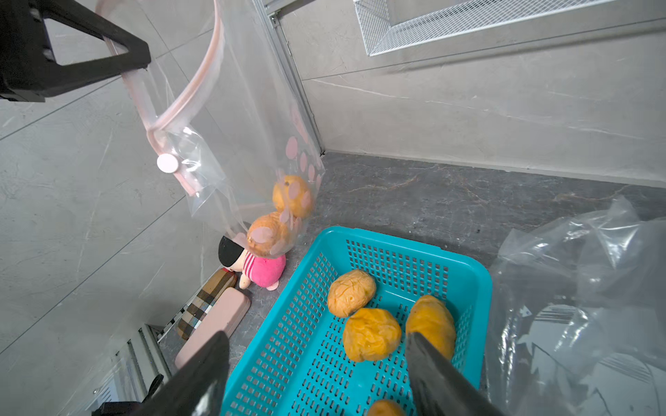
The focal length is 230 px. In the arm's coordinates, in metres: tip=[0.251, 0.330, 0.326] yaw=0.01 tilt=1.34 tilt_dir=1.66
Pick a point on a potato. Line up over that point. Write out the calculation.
Potato: at (430, 325)
Where the gripper would land: below the image
Gap right in the image ≈ 0.064 m
Gap up in the image ≈ 0.102 m
Image right, in the arm's axes = (cos(yaw), sin(yaw)) = (cos(0.01), sin(0.01)) = (1.000, 0.010)
Image up, in the arm's axes = (-sin(yaw), cos(yaw)) = (-0.010, 1.000)
Move = gap right × image right + gap up × image up = 0.064 × (1.000, 0.010) + 0.102 × (-0.010, 1.000) = (0.063, 0.103) m
Goal = tip + move = (0.251, 0.330) + (0.063, 0.103) = (0.314, 0.433) m
Length of the move = √(0.063² + 0.103²) = 0.121 m
Already lined up (within 0.02 m)? 0.121 ≥ 0.02, so no
